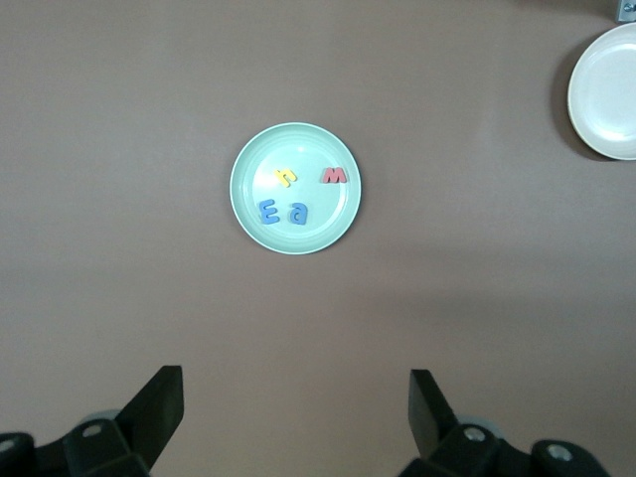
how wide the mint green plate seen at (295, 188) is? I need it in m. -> 0.199 m
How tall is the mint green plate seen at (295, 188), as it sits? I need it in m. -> 0.018 m
